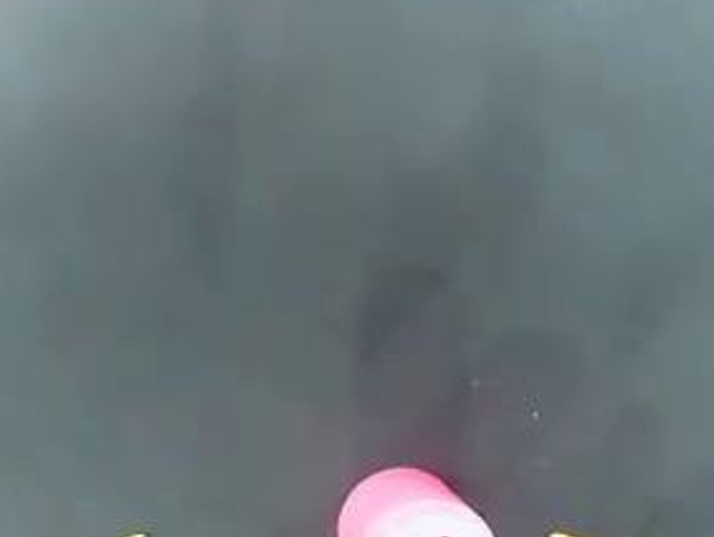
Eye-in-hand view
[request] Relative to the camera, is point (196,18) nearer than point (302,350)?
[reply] no
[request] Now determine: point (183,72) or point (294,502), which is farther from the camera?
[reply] point (183,72)
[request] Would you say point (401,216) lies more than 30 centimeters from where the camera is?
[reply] no
